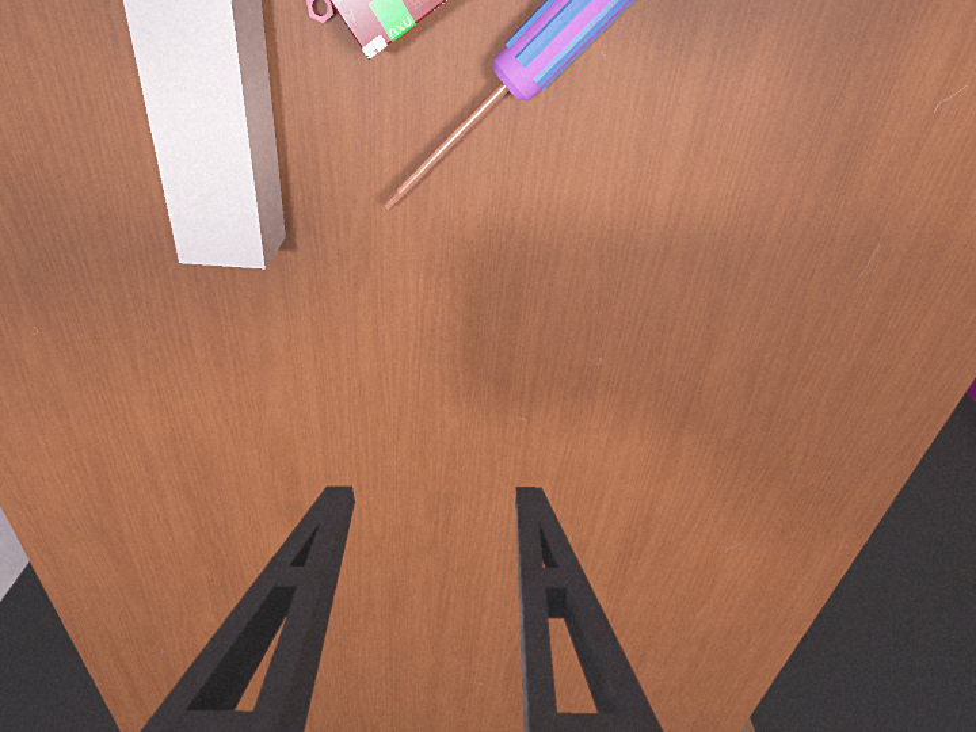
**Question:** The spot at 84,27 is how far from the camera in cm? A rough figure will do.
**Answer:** 25

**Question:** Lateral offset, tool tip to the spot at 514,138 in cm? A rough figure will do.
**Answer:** right by 2

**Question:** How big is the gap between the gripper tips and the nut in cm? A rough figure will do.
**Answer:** 22

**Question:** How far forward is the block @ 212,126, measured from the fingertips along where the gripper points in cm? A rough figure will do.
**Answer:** 17

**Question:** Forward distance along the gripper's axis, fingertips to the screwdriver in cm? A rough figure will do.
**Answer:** 19

